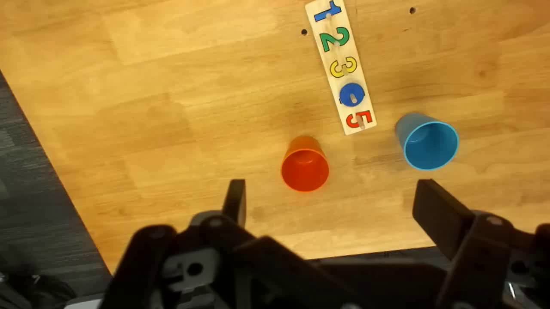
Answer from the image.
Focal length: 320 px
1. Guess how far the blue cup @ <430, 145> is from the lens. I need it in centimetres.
approximately 51.0 centimetres
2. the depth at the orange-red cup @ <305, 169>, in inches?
approximately 22.2 inches
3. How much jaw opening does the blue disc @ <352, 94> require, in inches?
approximately 1.6 inches
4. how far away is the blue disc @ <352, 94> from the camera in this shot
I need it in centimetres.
approximately 50.9 centimetres
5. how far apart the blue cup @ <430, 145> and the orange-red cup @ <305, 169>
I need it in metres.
approximately 0.208 metres
